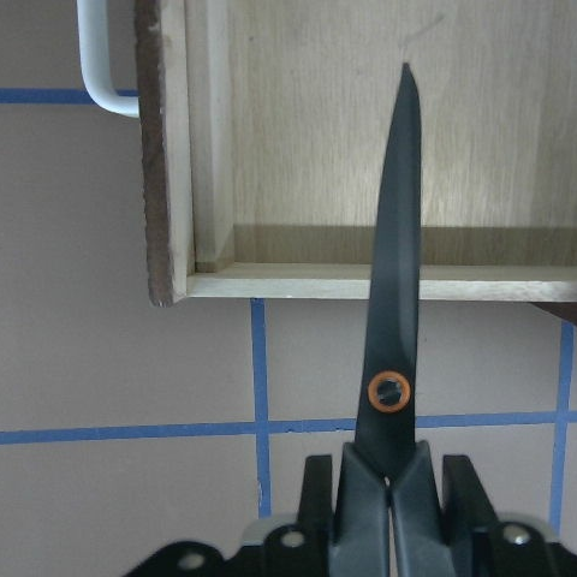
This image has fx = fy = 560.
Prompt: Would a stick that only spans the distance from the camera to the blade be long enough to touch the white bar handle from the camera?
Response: no

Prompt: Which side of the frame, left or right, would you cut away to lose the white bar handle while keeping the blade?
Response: left

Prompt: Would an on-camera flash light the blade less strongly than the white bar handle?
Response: no

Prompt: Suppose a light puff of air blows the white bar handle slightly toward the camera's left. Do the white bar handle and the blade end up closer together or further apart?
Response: further apart

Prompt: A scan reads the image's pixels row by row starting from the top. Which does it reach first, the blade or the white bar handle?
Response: the white bar handle

